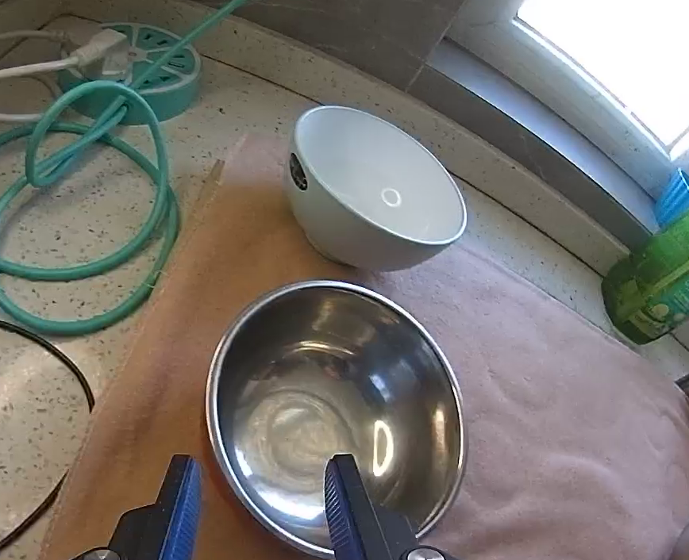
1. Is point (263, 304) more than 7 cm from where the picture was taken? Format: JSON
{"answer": true}
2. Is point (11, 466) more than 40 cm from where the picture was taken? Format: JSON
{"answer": false}
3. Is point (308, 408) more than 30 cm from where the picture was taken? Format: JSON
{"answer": false}
